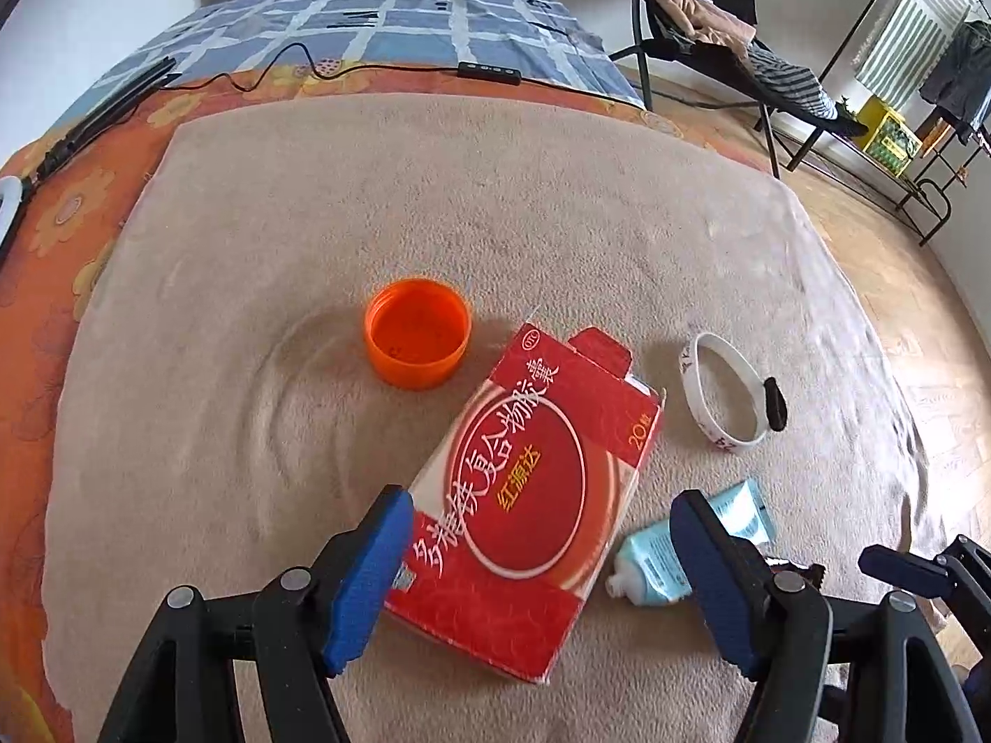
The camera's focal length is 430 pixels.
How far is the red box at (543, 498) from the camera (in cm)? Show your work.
Real span ≈ 7.5 cm
Opposite edges: (436, 447), (616, 533)
Span in the image = √((616 − 436)² + (533 − 447)²) = 199 px
Distance = focal length × real span ÷ span in the image = 430 × 7.5 ÷ 199 = 16.2 cm
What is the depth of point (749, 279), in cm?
29.7
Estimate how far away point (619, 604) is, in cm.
16.0
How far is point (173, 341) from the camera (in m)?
0.152
